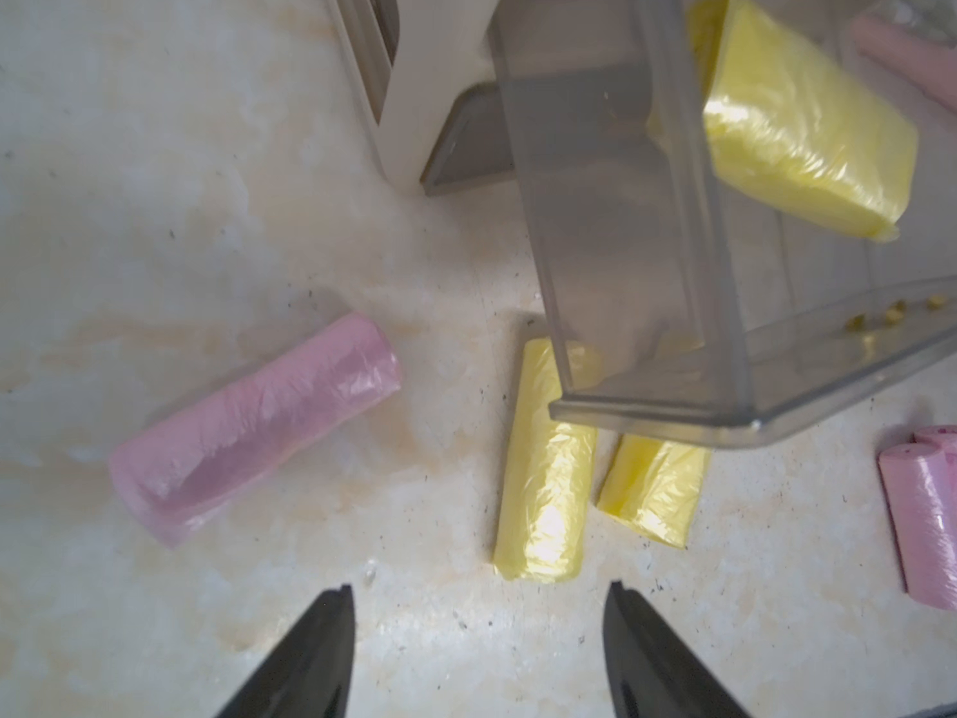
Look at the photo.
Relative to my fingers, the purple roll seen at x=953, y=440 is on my right.
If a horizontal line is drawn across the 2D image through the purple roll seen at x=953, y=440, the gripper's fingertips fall below it.
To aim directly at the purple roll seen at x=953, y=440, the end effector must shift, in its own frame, down.
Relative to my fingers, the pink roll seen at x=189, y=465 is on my left.
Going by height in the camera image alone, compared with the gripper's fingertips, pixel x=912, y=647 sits lower.
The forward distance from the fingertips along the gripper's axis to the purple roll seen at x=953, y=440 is 7.1 inches.
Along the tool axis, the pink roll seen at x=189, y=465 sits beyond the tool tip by 2.0 inches.
